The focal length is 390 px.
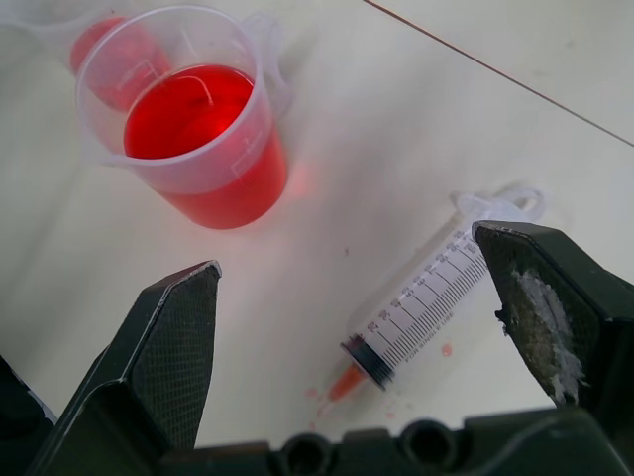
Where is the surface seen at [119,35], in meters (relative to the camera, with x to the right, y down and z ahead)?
(-0.097, -0.101, 0.194)

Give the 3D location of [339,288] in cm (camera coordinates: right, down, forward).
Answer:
(1.7, 3.2, 24.6)

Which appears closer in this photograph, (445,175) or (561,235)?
(561,235)

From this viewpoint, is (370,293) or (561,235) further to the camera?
(370,293)

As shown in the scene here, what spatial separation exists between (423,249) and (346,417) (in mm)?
112

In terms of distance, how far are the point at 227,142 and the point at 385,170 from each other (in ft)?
0.427

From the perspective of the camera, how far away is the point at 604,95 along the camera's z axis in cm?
28.6

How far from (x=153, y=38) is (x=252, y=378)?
7.72 inches

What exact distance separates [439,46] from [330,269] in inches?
7.82

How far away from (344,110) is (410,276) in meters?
0.129

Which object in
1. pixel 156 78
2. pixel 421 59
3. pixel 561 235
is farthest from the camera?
pixel 421 59

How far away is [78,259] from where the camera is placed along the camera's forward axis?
0.261 meters

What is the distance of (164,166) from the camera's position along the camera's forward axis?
0.567ft

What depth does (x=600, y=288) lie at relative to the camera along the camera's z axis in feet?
0.203

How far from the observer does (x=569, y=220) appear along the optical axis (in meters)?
0.254

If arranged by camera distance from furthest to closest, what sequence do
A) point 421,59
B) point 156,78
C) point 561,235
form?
point 421,59, point 156,78, point 561,235

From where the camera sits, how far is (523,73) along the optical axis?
29.4 centimetres

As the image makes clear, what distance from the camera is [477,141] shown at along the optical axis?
0.276m

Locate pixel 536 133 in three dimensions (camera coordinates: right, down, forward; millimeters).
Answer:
(160, -74, 277)

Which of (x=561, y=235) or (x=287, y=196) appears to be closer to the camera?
(x=561, y=235)

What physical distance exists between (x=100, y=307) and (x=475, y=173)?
26.5 centimetres

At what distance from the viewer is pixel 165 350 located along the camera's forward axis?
69mm

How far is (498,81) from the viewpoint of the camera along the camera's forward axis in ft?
0.959
